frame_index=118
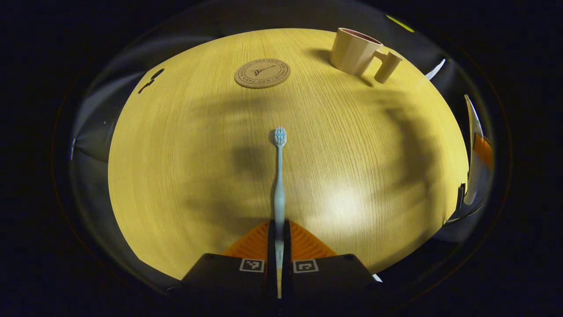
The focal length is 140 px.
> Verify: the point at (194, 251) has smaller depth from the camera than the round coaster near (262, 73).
yes
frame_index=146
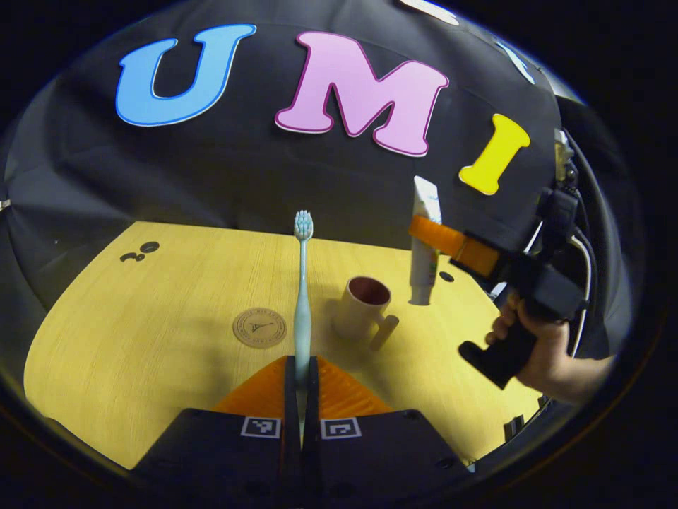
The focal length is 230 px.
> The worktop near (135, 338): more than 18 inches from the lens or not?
no
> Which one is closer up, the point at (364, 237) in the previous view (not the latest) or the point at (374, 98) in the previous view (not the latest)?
point at (364, 237) in the previous view (not the latest)
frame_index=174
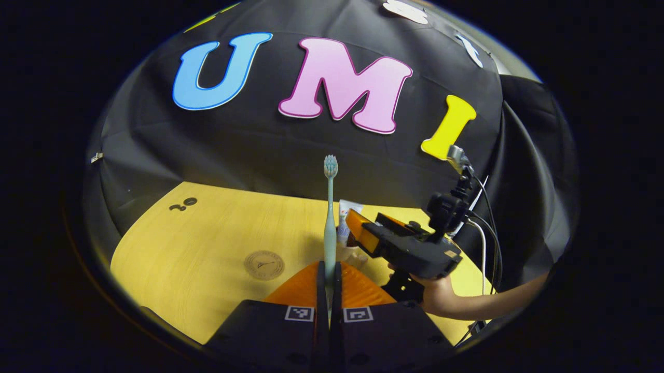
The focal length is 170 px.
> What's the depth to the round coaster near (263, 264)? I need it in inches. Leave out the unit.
12.5
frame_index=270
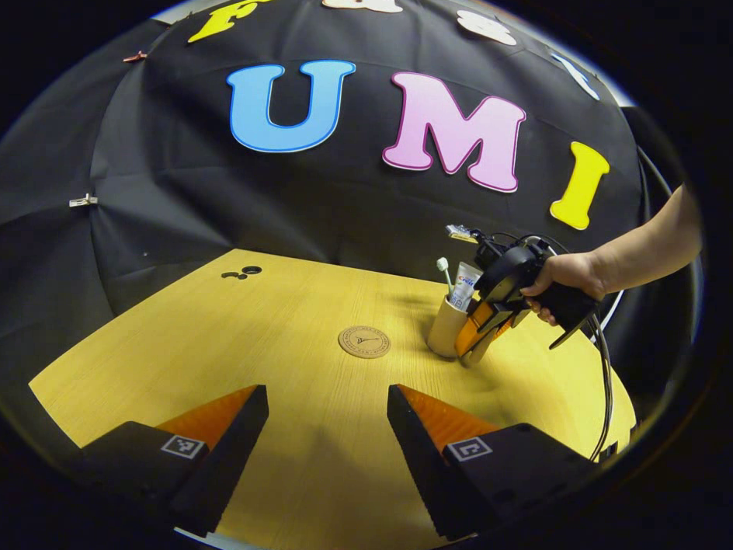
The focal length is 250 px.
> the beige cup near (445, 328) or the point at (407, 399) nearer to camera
point at (407, 399)
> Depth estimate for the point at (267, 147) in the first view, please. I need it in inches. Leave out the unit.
6.3
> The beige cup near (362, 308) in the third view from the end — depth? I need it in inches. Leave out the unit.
12.9
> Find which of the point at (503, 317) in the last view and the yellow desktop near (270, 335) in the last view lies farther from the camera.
yellow desktop near (270, 335) in the last view
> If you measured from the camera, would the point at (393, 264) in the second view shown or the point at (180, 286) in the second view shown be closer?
point at (180, 286) in the second view shown
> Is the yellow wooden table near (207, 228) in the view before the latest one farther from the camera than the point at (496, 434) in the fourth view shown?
yes
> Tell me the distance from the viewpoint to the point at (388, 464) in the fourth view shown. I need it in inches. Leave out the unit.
7.4
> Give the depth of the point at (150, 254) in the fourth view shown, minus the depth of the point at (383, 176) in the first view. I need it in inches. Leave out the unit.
15.2
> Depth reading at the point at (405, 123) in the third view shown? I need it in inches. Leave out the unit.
18.5
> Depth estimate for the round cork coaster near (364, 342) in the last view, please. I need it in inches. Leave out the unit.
15.9
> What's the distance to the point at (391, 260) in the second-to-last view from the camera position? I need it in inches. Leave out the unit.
6.4
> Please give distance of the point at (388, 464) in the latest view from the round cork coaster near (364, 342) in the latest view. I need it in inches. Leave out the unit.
9.4
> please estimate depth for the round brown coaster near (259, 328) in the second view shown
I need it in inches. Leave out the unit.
13.5
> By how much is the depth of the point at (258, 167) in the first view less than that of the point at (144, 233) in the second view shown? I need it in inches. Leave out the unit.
11.7
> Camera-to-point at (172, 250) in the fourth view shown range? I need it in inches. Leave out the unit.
22.7
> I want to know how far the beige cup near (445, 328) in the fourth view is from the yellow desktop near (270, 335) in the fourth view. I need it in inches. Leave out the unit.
11.3
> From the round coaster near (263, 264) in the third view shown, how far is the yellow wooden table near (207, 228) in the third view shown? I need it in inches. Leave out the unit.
8.2
